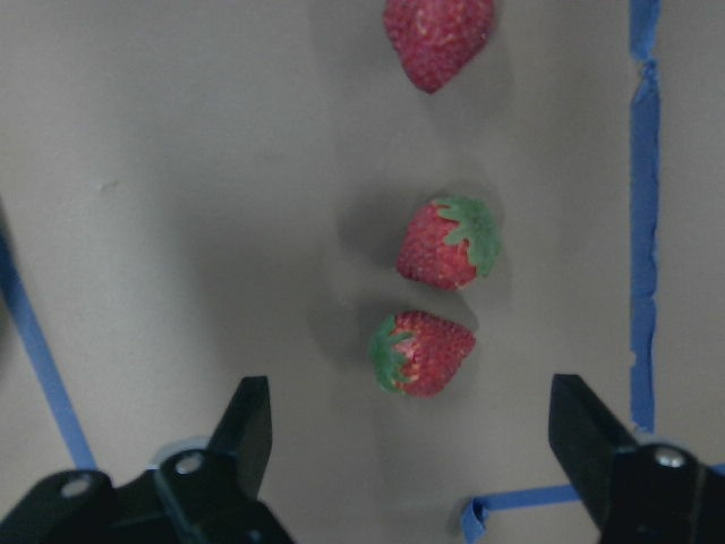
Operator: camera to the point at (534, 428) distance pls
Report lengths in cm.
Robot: It's 22.5 centimeters away.
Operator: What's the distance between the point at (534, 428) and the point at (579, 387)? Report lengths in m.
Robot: The distance is about 0.096 meters.
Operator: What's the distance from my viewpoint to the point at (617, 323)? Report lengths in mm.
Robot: Roughly 208 millimeters.
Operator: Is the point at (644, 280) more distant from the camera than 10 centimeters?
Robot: Yes.
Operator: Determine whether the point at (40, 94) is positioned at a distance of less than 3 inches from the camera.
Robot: No.
